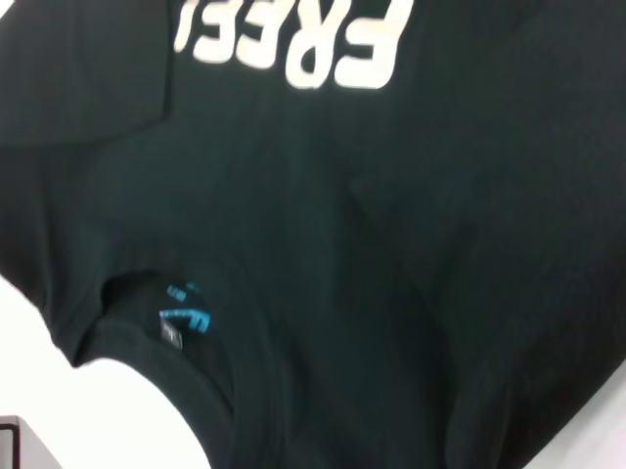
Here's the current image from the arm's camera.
**Question:** camera to the spot at column 572, row 22 distance pls
I need it in millimeters.
**Answer:** approx. 232 mm

**Question:** camera to the spot at column 607, row 25 distance pls
I need it in millimeters.
**Answer:** approx. 223 mm

**Question:** camera to the spot at column 533, row 22 distance pls
I need it in millimeters.
**Answer:** approx. 242 mm

**Question:** camera to the spot at column 590, row 24 distance pls
I need it in millimeters.
**Answer:** approx. 228 mm

**Question:** camera to the spot at column 531, row 45 distance pls
I need it in millimeters.
**Answer:** approx. 241 mm

**Question:** camera to the spot at column 507, row 15 distance pls
I need it in millimeters.
**Answer:** approx. 248 mm

**Question:** how far the spot at column 572, row 22 from the spot at column 533, row 22
I need it in millimeters.
**Answer:** approx. 16 mm

**Question:** I want to know how far the spot at column 607, row 25 is from the spot at column 507, row 15. I need it in millimeters.
**Answer:** approx. 41 mm

